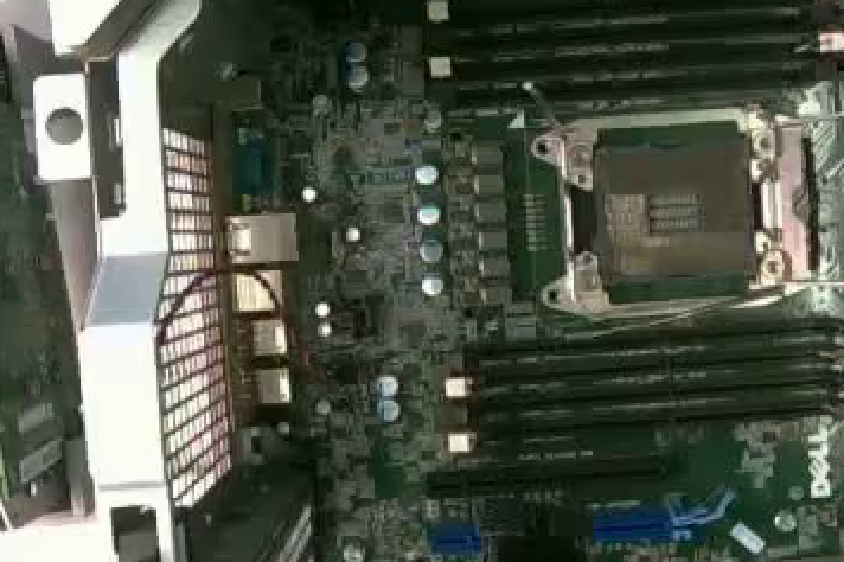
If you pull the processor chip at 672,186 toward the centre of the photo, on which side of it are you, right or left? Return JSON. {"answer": "left"}
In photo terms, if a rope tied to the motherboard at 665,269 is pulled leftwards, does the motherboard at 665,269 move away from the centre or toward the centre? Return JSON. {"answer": "toward the centre"}
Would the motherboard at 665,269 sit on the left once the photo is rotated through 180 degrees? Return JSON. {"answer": "yes"}
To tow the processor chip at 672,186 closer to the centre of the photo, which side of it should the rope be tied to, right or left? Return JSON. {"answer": "left"}
